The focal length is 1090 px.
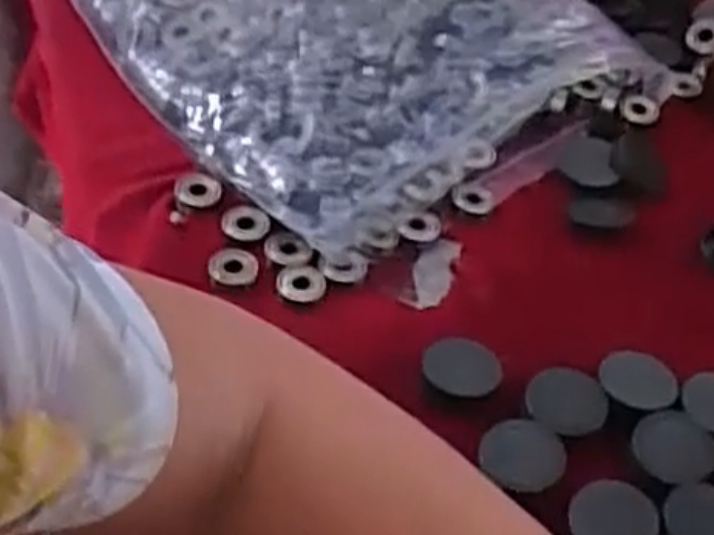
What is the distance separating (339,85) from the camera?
536 millimetres

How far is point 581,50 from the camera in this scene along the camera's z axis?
562mm

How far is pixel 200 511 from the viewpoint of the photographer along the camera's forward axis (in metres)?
0.316

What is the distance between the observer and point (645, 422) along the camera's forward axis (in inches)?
16.79

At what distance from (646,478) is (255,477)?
0.173 m

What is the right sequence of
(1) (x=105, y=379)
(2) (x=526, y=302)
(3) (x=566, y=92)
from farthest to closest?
(3) (x=566, y=92), (2) (x=526, y=302), (1) (x=105, y=379)

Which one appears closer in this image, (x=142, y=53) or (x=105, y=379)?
(x=105, y=379)

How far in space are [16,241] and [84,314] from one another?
0.077 ft

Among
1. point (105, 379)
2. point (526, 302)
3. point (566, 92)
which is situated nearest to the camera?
point (105, 379)

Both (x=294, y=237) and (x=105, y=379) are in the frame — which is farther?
(x=294, y=237)

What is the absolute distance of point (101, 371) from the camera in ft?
0.889

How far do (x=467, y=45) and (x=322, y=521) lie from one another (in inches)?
12.89

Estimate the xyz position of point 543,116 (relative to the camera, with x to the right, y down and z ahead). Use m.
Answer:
(0.094, -0.075, 0.556)

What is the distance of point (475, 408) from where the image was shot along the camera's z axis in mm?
428

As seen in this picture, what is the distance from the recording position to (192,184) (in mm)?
522

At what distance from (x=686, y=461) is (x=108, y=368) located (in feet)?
0.791

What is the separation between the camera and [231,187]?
0.514 m

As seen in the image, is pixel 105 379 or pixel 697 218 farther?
pixel 697 218

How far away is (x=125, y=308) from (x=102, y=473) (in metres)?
0.043

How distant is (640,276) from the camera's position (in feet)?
1.645

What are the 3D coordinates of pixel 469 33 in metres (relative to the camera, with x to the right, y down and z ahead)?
(0.057, -0.117, 0.565)

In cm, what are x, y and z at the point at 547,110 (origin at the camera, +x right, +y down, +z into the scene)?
(9.6, -7.8, 55.7)

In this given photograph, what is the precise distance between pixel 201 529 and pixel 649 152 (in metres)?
0.333
